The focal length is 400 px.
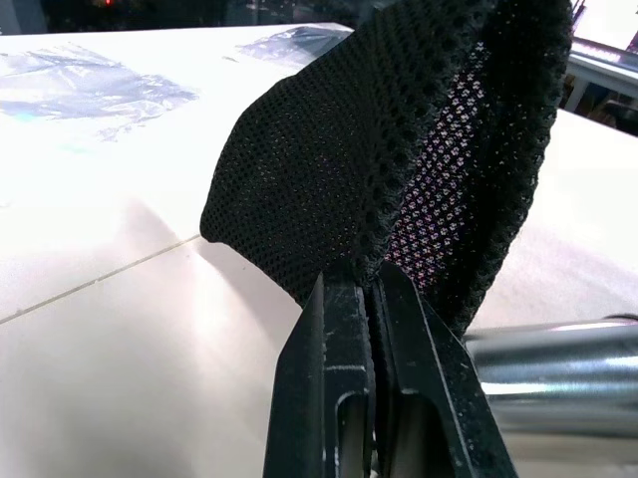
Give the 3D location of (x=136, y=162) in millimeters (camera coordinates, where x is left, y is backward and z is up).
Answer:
(122, -261, 52)

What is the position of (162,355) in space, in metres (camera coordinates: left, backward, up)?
(0.063, -0.158, -0.046)

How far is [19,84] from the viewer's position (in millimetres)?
313

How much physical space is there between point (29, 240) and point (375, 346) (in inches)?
7.70

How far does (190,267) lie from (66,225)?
0.071 m

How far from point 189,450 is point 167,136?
232mm

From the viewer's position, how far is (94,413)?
135mm

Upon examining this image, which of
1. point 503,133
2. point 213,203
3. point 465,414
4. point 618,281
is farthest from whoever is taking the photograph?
point 618,281

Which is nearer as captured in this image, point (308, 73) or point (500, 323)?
point (308, 73)

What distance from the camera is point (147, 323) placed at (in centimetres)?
16.8

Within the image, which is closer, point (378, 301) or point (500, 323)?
point (378, 301)

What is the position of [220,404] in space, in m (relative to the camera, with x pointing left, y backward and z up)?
(0.037, -0.147, -0.062)

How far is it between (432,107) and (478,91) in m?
0.039

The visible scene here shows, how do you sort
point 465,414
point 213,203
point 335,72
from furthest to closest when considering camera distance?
point 213,203, point 335,72, point 465,414

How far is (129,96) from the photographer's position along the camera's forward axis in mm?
334

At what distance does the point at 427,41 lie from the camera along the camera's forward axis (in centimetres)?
8.1

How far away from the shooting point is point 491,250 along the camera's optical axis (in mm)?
106

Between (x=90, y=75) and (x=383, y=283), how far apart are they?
38.4 centimetres

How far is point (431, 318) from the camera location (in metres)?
0.070

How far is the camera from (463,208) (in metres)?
0.111

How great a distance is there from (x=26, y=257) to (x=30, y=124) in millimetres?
138

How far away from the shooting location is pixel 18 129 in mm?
260

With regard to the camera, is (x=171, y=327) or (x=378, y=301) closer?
(x=378, y=301)
